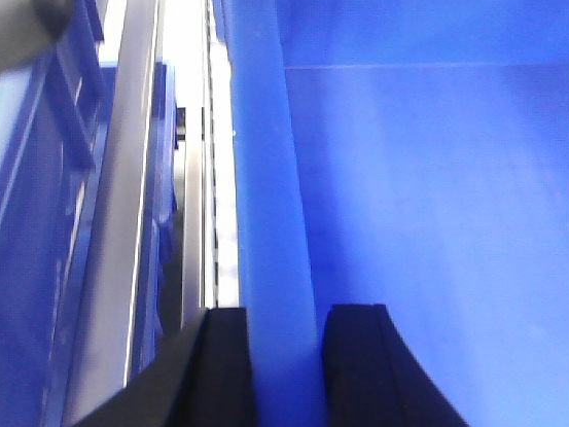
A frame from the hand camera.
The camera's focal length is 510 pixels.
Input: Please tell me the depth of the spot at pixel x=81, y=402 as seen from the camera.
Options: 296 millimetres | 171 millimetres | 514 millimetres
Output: 296 millimetres
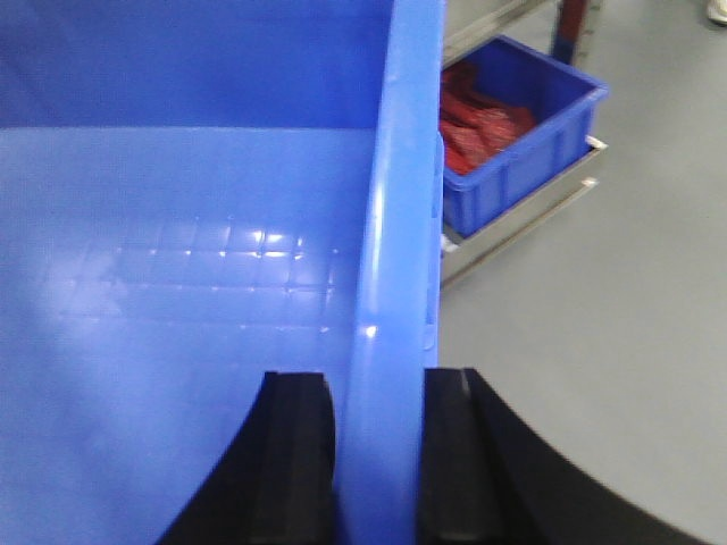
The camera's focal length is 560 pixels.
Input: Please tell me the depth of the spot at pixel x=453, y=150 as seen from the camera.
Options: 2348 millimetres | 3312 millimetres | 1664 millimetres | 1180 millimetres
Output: 1180 millimetres
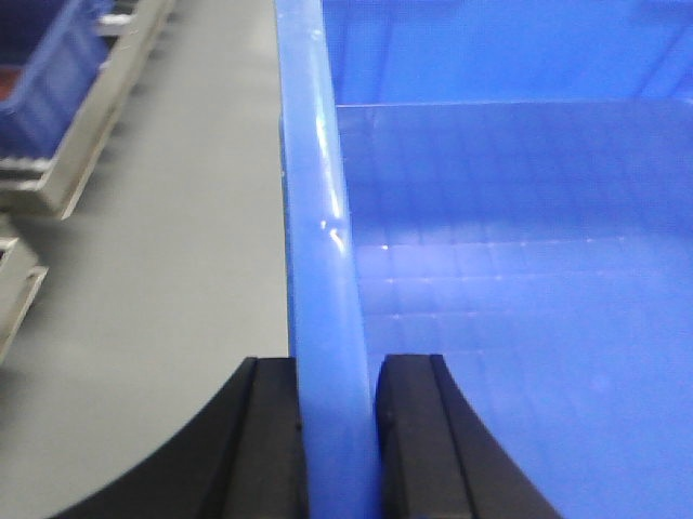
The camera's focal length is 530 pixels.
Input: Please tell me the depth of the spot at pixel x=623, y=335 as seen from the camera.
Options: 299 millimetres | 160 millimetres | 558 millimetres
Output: 299 millimetres
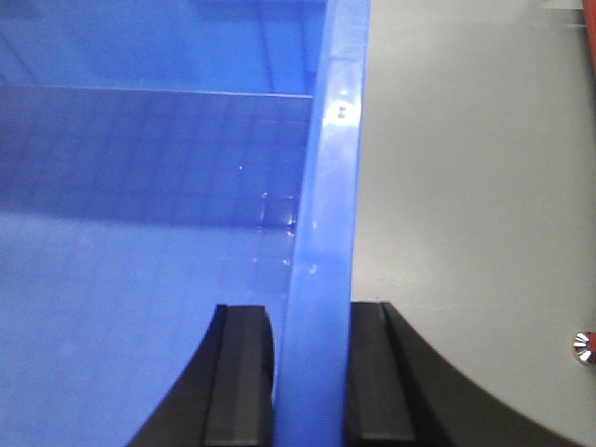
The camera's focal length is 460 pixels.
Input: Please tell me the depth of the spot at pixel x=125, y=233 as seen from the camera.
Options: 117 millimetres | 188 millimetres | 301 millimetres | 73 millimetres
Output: 301 millimetres
